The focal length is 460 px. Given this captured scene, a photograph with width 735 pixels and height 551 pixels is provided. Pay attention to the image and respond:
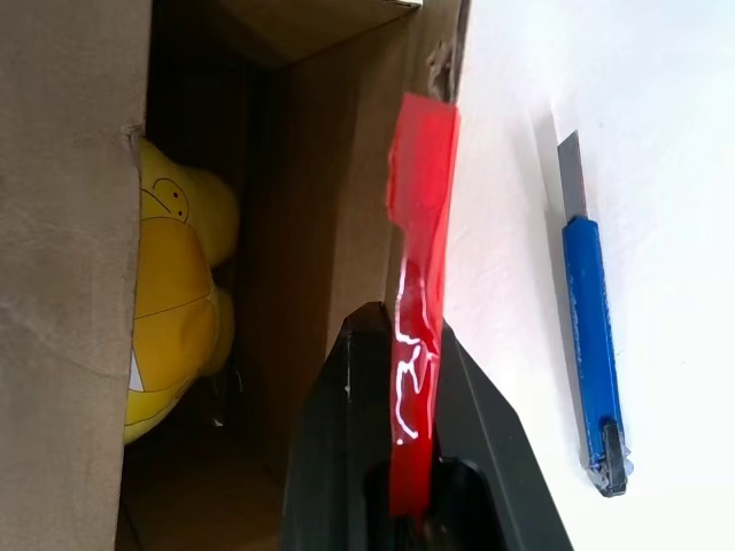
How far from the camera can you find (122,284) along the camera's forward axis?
6.7 cm

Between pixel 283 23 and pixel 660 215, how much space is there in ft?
0.627

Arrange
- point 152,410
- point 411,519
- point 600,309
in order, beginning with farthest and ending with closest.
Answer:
point 600,309 > point 152,410 > point 411,519

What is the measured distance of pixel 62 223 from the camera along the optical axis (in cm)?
6.3

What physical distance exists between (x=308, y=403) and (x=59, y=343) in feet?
0.121

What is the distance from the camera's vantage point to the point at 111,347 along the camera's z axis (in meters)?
0.067

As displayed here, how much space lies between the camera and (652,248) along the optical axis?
21.0 cm

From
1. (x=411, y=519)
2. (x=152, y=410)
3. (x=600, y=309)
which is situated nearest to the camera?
(x=411, y=519)

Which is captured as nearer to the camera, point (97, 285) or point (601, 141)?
point (97, 285)

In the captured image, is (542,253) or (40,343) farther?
(542,253)

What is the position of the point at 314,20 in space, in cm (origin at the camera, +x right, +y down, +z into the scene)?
(-1.1, -6.0, 10.5)

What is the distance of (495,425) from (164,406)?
0.280 ft

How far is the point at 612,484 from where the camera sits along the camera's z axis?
0.600 feet

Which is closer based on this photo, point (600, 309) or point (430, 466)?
point (430, 466)

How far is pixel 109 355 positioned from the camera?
0.067 m

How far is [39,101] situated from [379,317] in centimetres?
6.1

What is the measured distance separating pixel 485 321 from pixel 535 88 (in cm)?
10.3

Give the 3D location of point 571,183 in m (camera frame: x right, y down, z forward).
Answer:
(0.092, -0.040, 0.197)

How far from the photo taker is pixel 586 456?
0.200 metres

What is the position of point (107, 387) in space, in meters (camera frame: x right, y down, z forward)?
(-0.038, 0.017, 0.068)

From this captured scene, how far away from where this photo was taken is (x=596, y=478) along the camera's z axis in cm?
19.0

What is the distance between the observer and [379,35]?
98 millimetres
